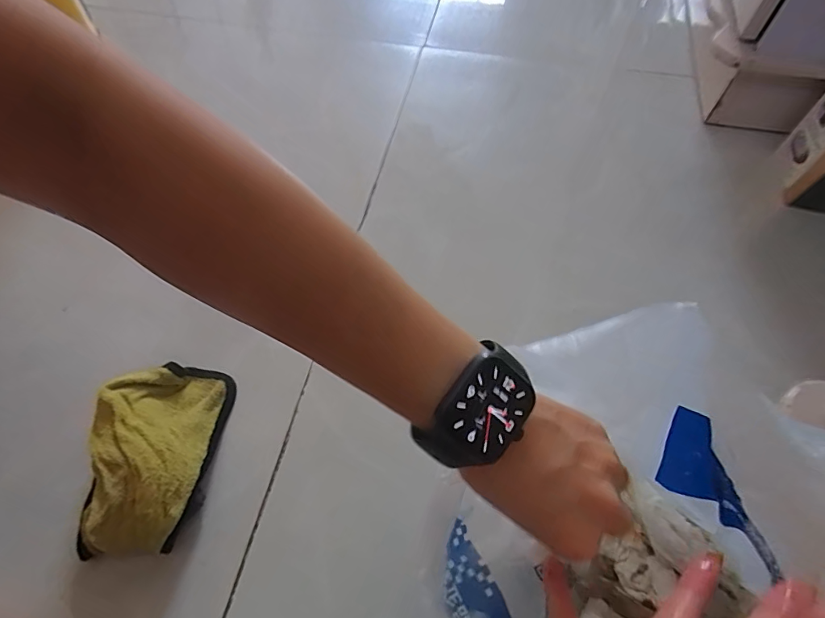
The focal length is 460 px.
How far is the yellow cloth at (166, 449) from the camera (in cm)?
38.2
